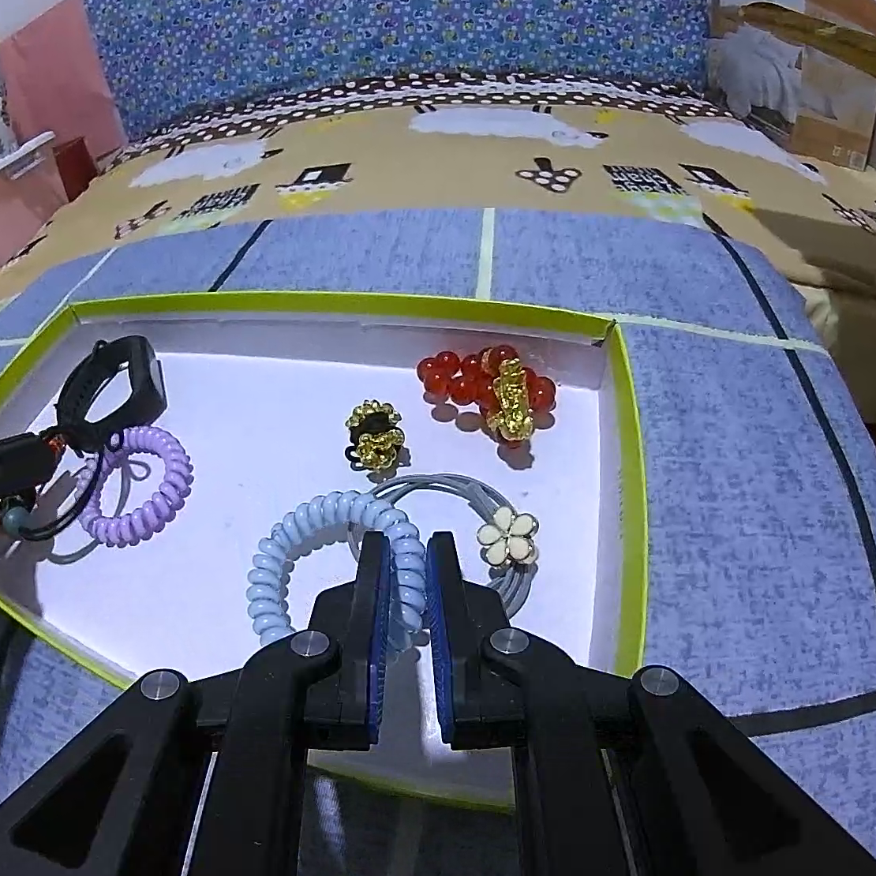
Q: The white flower near (508, 538) to the gold-and-black clip near (374, 438), how far? Answer in a sentence.
A: The gold-and-black clip lies at a distance from the white flower of about 5.5 cm.
Q: Do you know how wide the gold-and-black clip is? Tell me briefly.
A: The gold-and-black clip is approximately 1.8 cm in width.
Q: Would you say the white flower or the gold-and-black clip is farther from the camera? Answer in a sentence.
A: Comparing how far the white flower and the gold-and-black clip are from the camera, the farther is the gold-and-black clip.
Q: What's the camera depth reading for the blue plaid cushion? Answer in a sentence.
A: The distance between the lens and the blue plaid cushion is 13.6 cm.
